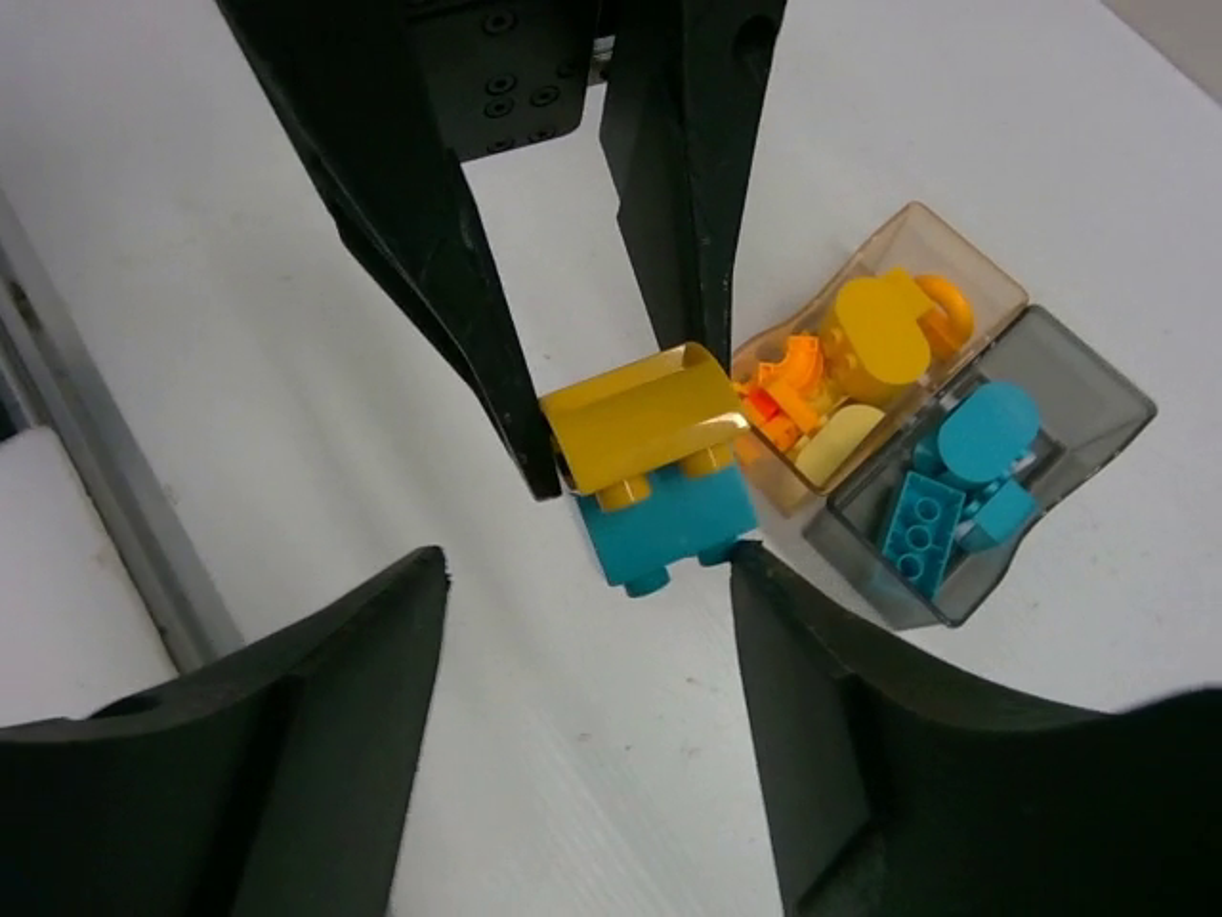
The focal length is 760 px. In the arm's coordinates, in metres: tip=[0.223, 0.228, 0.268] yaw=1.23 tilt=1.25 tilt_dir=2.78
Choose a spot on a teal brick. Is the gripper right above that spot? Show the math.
Teal brick: at (669, 526)
Spot straight below the gripper: (588, 561)
Gap right in the picture ≈ 0.014 m
Gap up in the picture ≈ 0.004 m
Picture right, in the arm's axes = (cos(yaw), sin(yaw)) = (cos(1.23), sin(1.23)) = (0.334, 0.942)
Picture up, in the arm's axes = (-sin(yaw), cos(yaw)) = (-0.942, 0.334)
Move = gap right * picture right + gap up * picture up = 0.014 * (0.334, 0.942) + 0.004 * (-0.942, 0.334) = (0.001, 0.015) m
Goal = tip + move = (0.223, 0.228) + (0.001, 0.015) = (0.224, 0.243) m
Length of the move = sqrt(0.001^2 + 0.015^2) = 0.015 m
Lined up (within 0.02 m)? 0.015 < 0.02, so yes
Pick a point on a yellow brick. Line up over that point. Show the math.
Yellow brick: at (640, 430)
Spot straight below the gripper: (588, 561)
Gap right in the picture ≈ 0.008 m
Gap up in the picture ≈ 0.017 m
Picture right, in the arm's axes = (cos(yaw), sin(yaw)) = (cos(1.23), sin(1.23)) = (0.334, 0.942)
Picture up, in the arm's axes = (-sin(yaw), cos(yaw)) = (-0.942, 0.334)
Move = gap right * picture right + gap up * picture up = 0.008 * (0.334, 0.942) + 0.017 * (-0.942, 0.334) = (-0.013, 0.013) m
Goal = tip + move = (0.223, 0.228) + (-0.013, 0.013) = (0.210, 0.241) m
Length of the move = sqrt((-0.013)^2 + 0.013^2) = 0.018 m
Lined up before the move (within 0.02 m)? 0.018 < 0.02, so yes
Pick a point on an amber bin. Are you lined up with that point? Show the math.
Amber bin: at (925, 245)
Spot straight below the gripper: (588, 561)
Gap right in the picture ≈ 0.184 m
Gap up in the picture ≈ 0.221 m
Picture right, in the arm's axes = (cos(yaw), sin(yaw)) = (cos(1.23), sin(1.23)) = (0.334, 0.942)
Picture up, in the arm's axes = (-sin(yaw), cos(yaw)) = (-0.942, 0.334)
Move = gap right * picture right + gap up * picture up = 0.184 * (0.334, 0.942) + 0.221 * (-0.942, 0.334) = (-0.147, 0.247) m
Goal = tip + move = (0.223, 0.228) + (-0.147, 0.247) = (0.076, 0.475) m
Length of the move = sqrt((-0.147)^2 + 0.247^2) = 0.287 m
Lined up (within 0.02 m)? 0.287 >= 0.02, so no
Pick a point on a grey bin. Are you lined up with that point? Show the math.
Grey bin: at (1117, 402)
Spot straight below the gripper: (588, 561)
Gap right in the picture ≈ 0.268 m
Gap up in the picture ≈ 0.128 m
Picture right, in the arm's axes = (cos(yaw), sin(yaw)) = (cos(1.23), sin(1.23)) = (0.334, 0.942)
Picture up, in the arm's axes = (-sin(yaw), cos(yaw)) = (-0.942, 0.334)
Move = gap right * picture right + gap up * picture up = 0.268 * (0.334, 0.942) + 0.128 * (-0.942, 0.334) = (-0.031, 0.295) m
Goal = tip + move = (0.223, 0.228) + (-0.031, 0.295) = (0.192, 0.523) m
Length of the move = sqrt((-0.031)^2 + 0.295^2) = 0.297 m
Lined up (within 0.02 m)? 0.297 >= 0.02, so no
